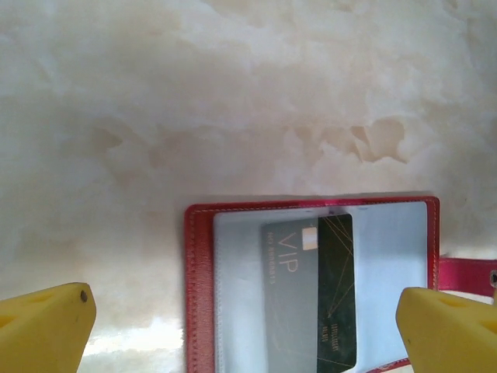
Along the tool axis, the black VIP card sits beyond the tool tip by 0.046 meters.
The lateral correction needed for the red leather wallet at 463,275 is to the right.
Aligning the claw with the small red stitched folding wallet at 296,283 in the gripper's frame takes 0.025 meters to the right and 0.037 meters down.
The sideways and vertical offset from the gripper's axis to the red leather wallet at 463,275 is 0.134 meters to the right and 0.057 meters down.
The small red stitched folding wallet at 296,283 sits 0.066 meters from the gripper's fingertips.
